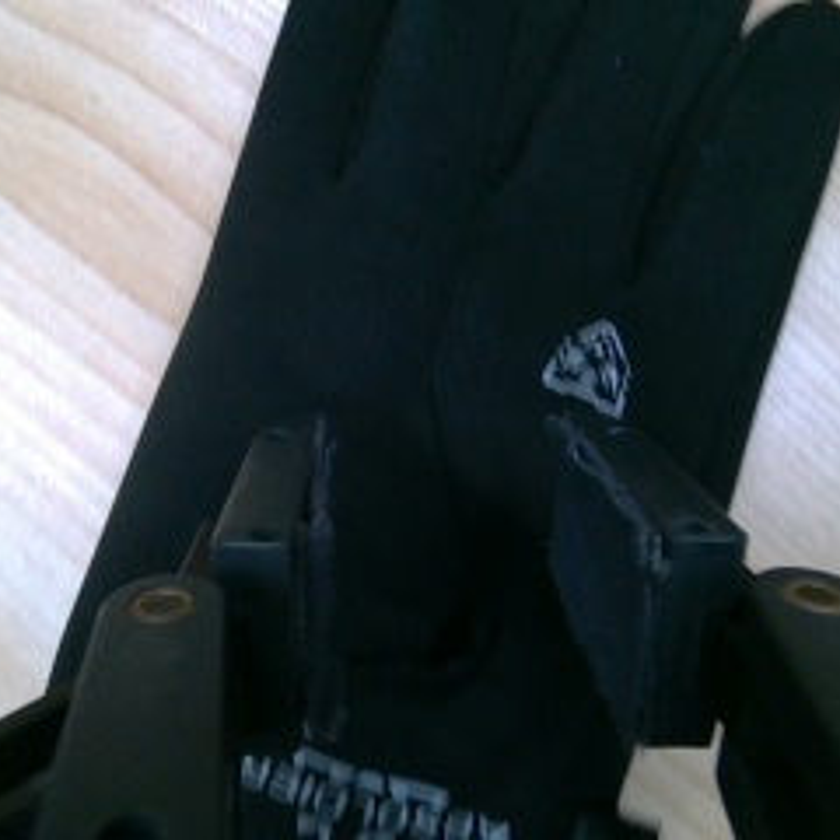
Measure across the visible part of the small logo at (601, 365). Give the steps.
Physical size: about 1.1 cm
Opposite edges: (560, 346), (626, 377)
Apparent size = sqrt((626 - 560)^2 + (377 - 346)^2) = 73 px
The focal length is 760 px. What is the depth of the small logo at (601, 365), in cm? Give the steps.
Distance = focal length * physical size / apparent size = 760 * 1.1 / 73 = 11.5 cm
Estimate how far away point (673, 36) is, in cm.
13.7
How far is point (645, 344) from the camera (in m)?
0.119
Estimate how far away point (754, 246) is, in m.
0.135
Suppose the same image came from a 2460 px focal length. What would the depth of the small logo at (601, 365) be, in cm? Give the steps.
Distance = focal length * physical size / apparent size = 2460 * 1.1 / 73 = 37.1 cm
